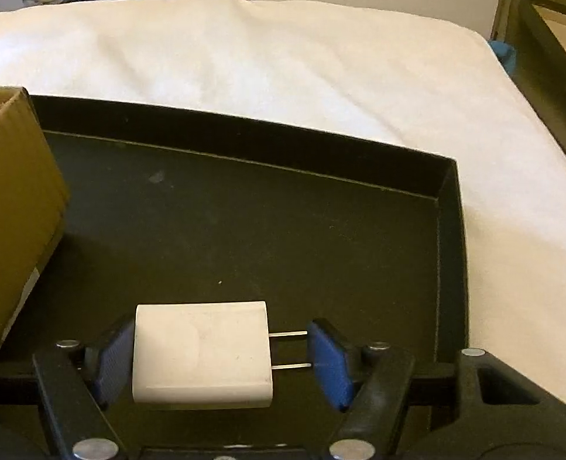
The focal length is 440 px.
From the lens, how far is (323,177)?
284mm

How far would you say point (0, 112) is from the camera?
0.16 m

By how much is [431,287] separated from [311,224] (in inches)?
3.10

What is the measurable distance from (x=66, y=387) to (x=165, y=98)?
33.4 centimetres

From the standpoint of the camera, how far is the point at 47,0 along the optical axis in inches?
75.27

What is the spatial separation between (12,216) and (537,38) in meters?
0.64

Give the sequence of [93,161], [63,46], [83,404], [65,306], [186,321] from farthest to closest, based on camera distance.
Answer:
1. [63,46]
2. [93,161]
3. [65,306]
4. [186,321]
5. [83,404]

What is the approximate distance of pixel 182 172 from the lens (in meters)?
0.28

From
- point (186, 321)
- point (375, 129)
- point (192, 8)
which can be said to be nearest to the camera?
point (186, 321)

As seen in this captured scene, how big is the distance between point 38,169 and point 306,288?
5.82 inches

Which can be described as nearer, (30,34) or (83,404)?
(83,404)

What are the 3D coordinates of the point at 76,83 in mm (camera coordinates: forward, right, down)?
(382, -202, -147)

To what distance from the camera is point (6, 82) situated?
0.39m

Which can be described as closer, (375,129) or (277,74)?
(375,129)

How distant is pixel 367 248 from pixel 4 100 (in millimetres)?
210

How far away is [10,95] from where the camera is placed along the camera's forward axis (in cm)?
17.1

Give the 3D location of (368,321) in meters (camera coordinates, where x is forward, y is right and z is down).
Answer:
(0.216, 0.044, 0.046)

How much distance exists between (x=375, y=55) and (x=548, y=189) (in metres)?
0.24

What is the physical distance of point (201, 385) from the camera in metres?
0.12

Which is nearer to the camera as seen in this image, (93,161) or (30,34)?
(93,161)

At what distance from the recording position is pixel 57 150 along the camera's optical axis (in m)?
0.29

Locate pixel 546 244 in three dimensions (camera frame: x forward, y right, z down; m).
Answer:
(0.263, 0.184, 0.011)

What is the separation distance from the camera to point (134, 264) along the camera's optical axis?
0.23m
